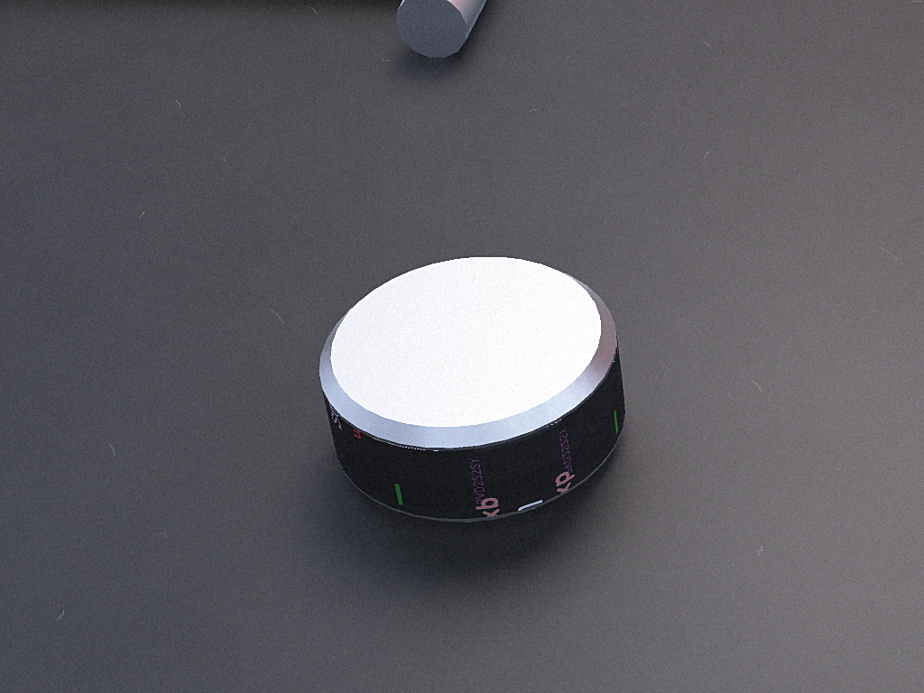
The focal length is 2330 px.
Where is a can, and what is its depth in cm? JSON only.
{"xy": [474, 389], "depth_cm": 63.9}
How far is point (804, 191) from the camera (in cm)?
75.1
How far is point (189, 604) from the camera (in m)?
0.638
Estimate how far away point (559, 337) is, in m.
0.652
